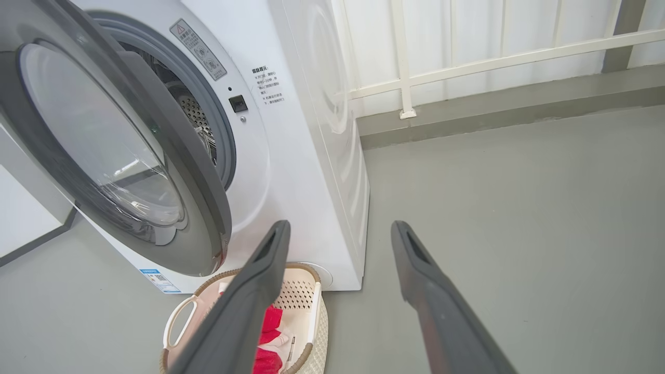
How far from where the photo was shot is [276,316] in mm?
500

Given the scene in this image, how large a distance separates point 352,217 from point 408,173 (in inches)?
16.39

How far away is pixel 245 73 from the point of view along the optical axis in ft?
1.075

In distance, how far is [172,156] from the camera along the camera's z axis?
0.860 feet

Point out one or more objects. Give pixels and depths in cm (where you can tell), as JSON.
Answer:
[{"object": "white railing", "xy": [468, 67], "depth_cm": 103.5}, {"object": "steel drum", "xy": [195, 115]}, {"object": "door", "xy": [203, 197], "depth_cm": 29.9}]

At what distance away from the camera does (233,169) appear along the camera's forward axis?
45.1 centimetres

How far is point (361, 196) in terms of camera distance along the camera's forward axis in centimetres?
67.7

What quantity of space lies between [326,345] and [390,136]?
84.6 centimetres

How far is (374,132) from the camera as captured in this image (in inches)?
43.23

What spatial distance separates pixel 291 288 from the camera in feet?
1.813

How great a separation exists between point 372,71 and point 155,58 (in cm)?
95.4

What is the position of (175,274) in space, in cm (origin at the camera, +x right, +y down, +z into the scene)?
(-41.1, 23.4, 66.2)

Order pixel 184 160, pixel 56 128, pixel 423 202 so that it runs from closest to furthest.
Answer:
pixel 184 160 < pixel 56 128 < pixel 423 202

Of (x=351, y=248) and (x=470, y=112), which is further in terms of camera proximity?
(x=470, y=112)

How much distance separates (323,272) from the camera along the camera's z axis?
539mm

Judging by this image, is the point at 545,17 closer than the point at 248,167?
No

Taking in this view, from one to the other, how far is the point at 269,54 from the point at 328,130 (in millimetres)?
162

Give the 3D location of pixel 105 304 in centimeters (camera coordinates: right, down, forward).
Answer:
(-74.4, 39.0, 80.3)
